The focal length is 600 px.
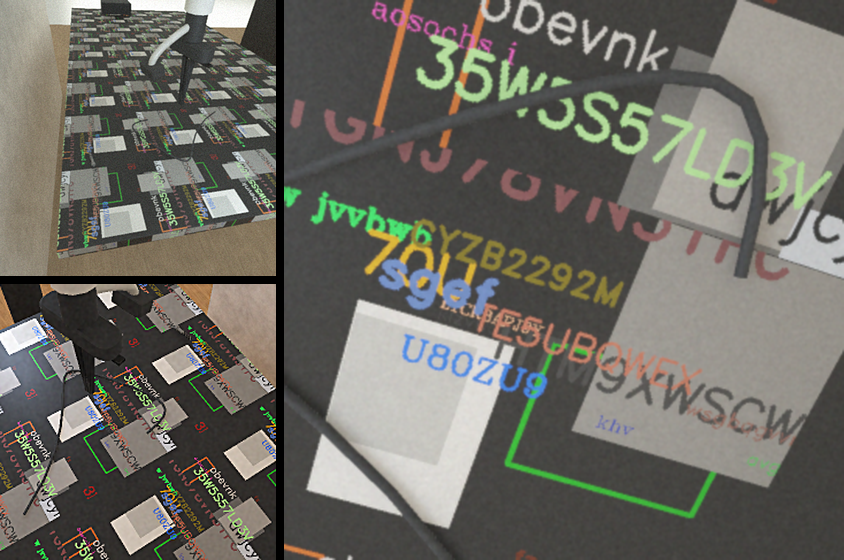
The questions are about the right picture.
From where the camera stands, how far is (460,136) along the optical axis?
0.18m

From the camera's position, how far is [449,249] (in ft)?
0.64

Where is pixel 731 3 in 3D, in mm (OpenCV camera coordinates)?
(48, -81, 182)

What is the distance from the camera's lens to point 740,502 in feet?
0.78

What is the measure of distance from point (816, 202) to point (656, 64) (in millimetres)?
69

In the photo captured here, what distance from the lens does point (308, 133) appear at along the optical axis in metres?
0.18

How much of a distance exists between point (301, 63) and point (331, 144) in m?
0.03

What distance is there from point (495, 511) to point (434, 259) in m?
0.10

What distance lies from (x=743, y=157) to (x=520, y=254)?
0.250 feet

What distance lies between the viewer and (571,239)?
0.651ft

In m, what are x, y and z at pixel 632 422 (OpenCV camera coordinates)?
(0.025, 0.052, 0.222)

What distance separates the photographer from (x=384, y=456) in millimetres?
215

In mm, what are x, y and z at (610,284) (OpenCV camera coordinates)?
(15, 1, 205)

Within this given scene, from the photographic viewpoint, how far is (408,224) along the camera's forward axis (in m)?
0.19

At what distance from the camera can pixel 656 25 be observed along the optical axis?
0.18 m

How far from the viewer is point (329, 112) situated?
17.7 cm
